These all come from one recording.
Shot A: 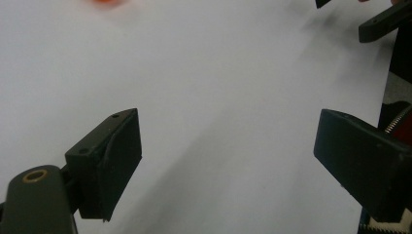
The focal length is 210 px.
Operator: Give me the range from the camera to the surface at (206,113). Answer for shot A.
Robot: 0.177 metres
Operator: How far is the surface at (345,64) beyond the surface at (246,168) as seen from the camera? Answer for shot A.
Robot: 0.089 metres
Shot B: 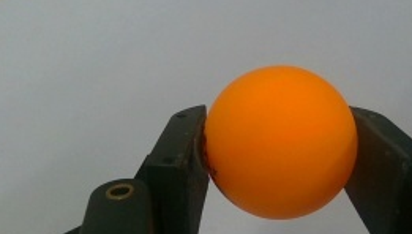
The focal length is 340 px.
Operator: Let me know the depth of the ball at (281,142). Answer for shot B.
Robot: 0.074 metres
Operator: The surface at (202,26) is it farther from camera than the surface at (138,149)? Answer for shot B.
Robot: yes
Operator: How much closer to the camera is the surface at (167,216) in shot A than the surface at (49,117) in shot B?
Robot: 0.114 metres
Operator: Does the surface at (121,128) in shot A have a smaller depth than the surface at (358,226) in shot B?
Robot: yes
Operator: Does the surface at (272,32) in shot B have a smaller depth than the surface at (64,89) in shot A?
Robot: no
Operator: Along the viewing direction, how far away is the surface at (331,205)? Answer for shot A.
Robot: 0.157 metres
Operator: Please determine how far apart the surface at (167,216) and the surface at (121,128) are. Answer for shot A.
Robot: 0.080 metres
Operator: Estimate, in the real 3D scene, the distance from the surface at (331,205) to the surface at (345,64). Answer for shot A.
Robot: 0.173 metres
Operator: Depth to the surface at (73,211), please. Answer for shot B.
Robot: 0.216 metres
